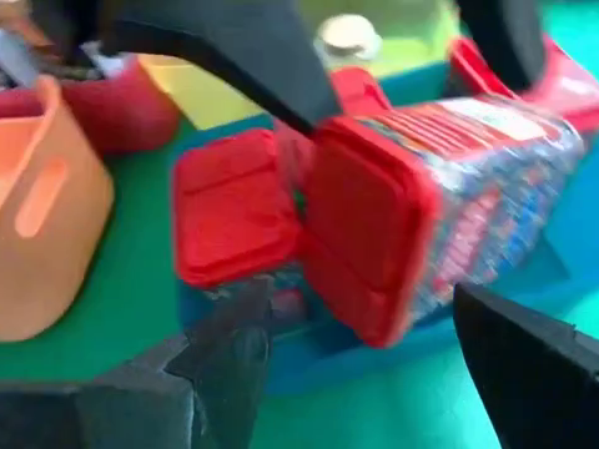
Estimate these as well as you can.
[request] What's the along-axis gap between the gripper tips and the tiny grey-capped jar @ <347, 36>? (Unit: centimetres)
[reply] 16 cm ahead.
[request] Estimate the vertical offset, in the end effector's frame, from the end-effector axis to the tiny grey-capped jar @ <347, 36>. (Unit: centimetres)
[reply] Go 8 cm up.
